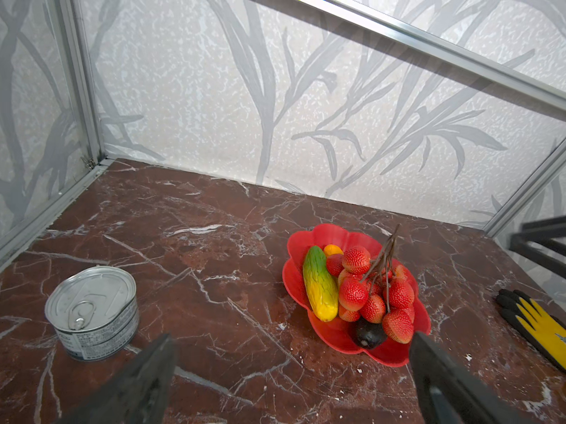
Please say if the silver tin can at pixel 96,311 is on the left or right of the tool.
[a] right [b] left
b
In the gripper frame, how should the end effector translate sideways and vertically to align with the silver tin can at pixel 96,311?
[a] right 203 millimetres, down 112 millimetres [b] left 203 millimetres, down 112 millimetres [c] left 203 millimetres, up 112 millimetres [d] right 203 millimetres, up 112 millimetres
b
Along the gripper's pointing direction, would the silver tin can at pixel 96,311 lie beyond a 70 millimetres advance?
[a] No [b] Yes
b
